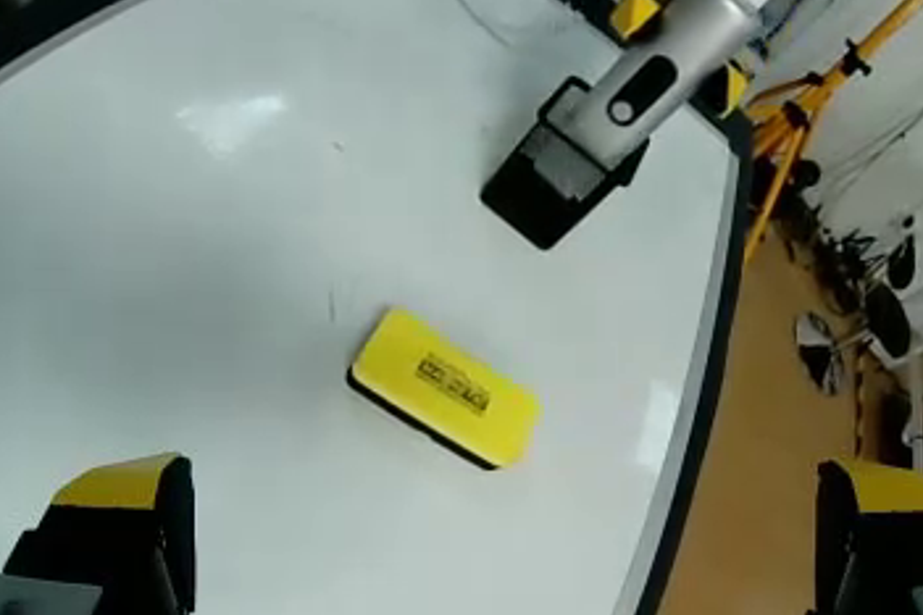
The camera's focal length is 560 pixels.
* **the yellow eraser located at (424, 379) max extent (meters):** 0.108
